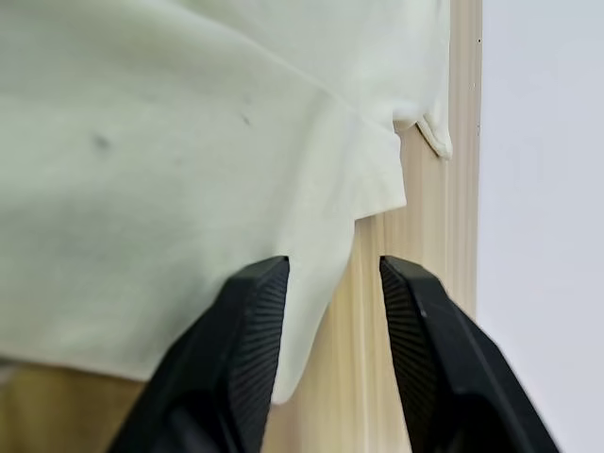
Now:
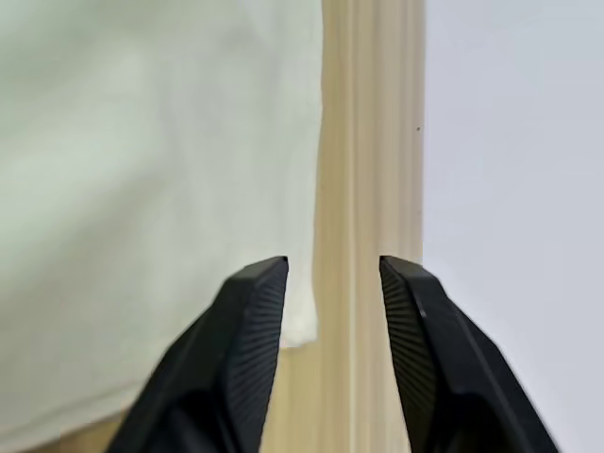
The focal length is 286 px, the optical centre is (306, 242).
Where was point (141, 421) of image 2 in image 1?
on the gripper
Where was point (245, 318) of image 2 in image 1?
on the gripper
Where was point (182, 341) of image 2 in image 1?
on the gripper
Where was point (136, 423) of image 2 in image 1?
on the gripper
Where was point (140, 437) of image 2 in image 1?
on the gripper
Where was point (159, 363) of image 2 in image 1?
on the gripper
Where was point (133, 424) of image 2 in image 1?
on the gripper
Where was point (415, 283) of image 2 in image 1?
on the gripper
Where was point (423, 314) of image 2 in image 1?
on the gripper
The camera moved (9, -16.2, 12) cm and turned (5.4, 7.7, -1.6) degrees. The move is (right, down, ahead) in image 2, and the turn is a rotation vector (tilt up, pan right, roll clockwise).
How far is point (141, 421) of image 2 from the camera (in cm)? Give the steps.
Match in image 1: it moves with the camera, so can't triangulate
Depth: about 5.2 cm
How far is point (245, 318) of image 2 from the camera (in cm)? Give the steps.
Match in image 1: it moves with the camera, so can't triangulate
Depth: about 6.2 cm
